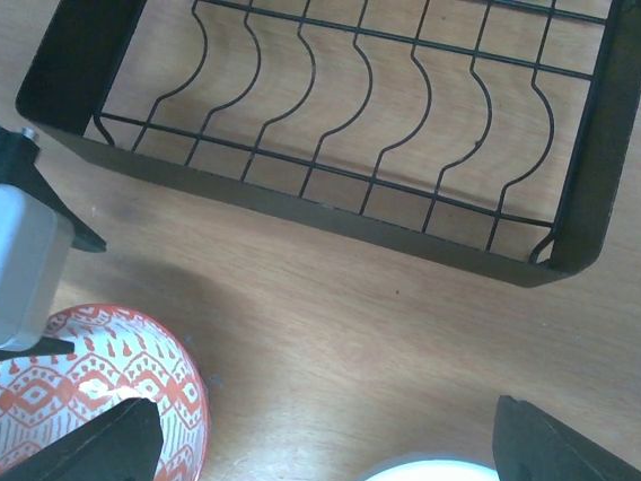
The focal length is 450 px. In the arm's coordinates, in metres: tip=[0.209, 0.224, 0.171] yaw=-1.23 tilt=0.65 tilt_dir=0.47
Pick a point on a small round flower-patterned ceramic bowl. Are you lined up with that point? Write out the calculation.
Small round flower-patterned ceramic bowl: at (41, 398)
Spot straight below the gripper: (356, 380)
Offset right in the image ~ -0.162 m
Offset up in the image ~ -0.008 m
Image right, in the arm's axes = (cos(yaw), sin(yaw)) = (cos(-1.23), sin(-1.23)) = (0.334, -0.942)
Image up, in the arm's axes = (-sin(yaw), cos(yaw)) = (0.942, 0.334)
Move = offset right * image right + offset up * image up = -0.162 * (0.334, -0.942) + (-0.008) * (0.942, 0.334) = (-0.062, 0.150) m
Goal = tip + move = (0.209, 0.224) + (-0.062, 0.150) = (0.147, 0.374) m
Length of the move = sqrt((-0.062)**2 + 0.150**2) = 0.162 m
Lined up (within 0.02 m)? 0.162 >= 0.02, so no
